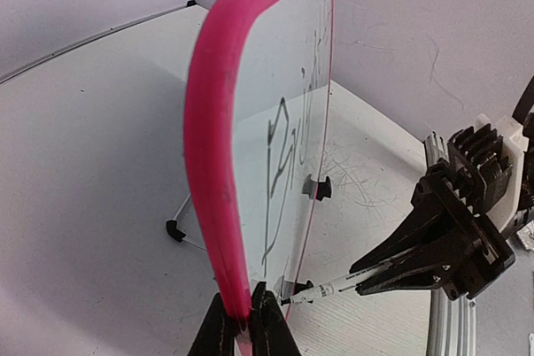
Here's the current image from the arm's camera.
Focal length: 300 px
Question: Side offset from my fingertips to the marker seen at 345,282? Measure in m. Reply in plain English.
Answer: To be in line with the marker seen at 345,282, the fingertips should slide 0.066 metres to the right.

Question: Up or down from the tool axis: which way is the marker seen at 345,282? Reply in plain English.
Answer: For pointing at the marker seen at 345,282, the required vertical shift in the tool frame is down.

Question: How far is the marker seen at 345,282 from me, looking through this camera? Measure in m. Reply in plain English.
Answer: The camera is separated from the marker seen at 345,282 by 0.182 metres.

